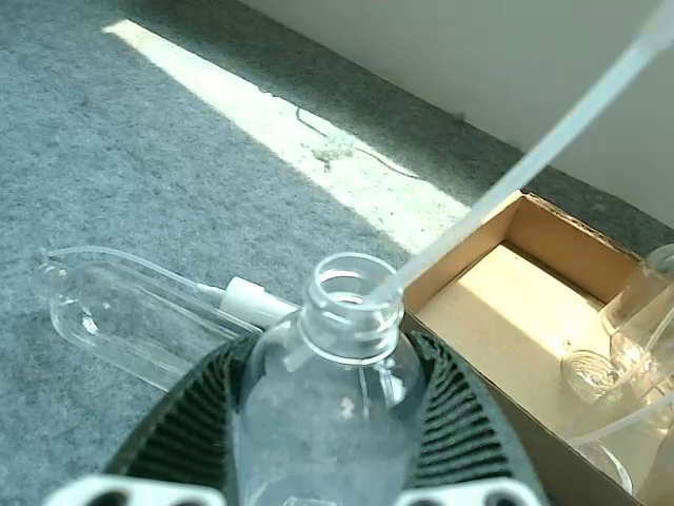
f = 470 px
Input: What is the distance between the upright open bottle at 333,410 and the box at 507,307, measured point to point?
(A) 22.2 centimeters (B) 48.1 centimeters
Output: (A)
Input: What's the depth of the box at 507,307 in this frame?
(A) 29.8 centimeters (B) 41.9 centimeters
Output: (A)
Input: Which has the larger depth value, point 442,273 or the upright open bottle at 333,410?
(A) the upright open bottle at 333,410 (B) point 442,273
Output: (B)
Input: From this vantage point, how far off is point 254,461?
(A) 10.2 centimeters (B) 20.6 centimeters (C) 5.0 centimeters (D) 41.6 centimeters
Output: (A)
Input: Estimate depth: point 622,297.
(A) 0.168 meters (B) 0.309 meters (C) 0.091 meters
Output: (B)
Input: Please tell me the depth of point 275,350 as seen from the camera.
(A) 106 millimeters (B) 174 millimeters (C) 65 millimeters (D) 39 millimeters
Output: (A)
